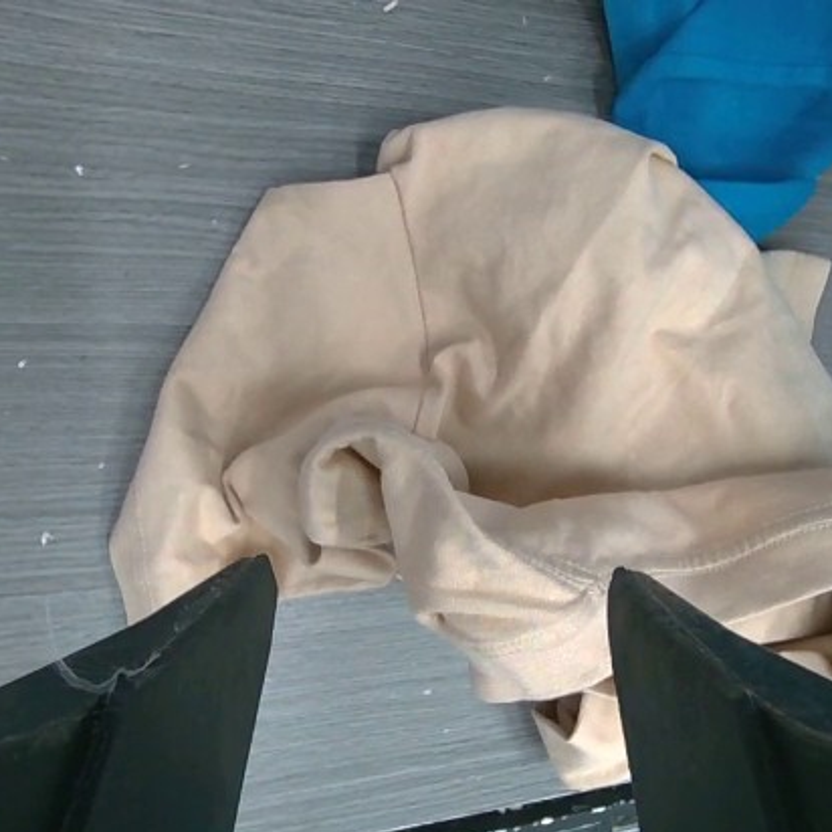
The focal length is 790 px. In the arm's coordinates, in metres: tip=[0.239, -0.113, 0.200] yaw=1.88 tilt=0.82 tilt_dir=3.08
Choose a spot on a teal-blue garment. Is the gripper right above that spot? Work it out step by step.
Teal-blue garment: pixel (758, 89)
Going straight down, the gripper lands at: (325, 503)
Gap right in the image ≈ 0.192 m
Gap up in the image ≈ 0.160 m
Image right, in the arm's axes = (cos(yaw), sin(yaw)) = (cos(1.88), sin(1.88)) = (-0.304, 0.953)
Image up, in the arm's axes = (-sin(yaw), cos(yaw)) = (-0.953, -0.304)
Move = gap right * image right + gap up * image up = 0.192 * (-0.304, 0.953) + 0.160 * (-0.953, -0.304) = (-0.211, 0.134) m
Target = tip + move = (0.239, -0.113) + (-0.211, 0.134) = (0.028, 0.021) m
Distance to move = sqrt((-0.211)^2 + 0.134^2) = 0.250 m
Lined up (within 0.02 m)? 0.250 >= 0.02, so no
